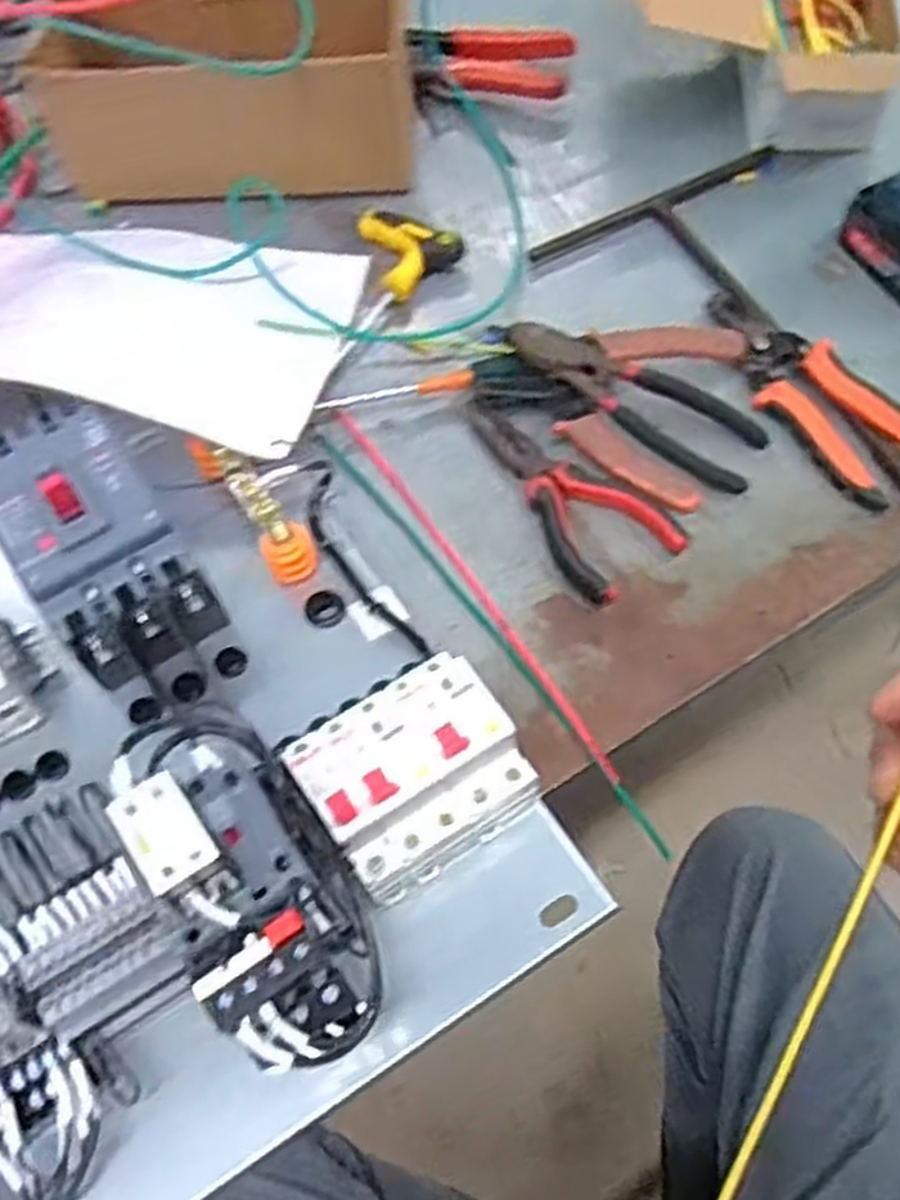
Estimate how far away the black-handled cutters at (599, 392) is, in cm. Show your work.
Opposite edges: (503, 330), (759, 450)
Real size ≈ 16.4 cm
Apparent size = √((759 - 503)² + (450 - 330)²) = 283 px
Focal length ≈ 990 px
Depth = focal length · real size / apparent size = 990 · 16.4 / 283 = 57.4 cm
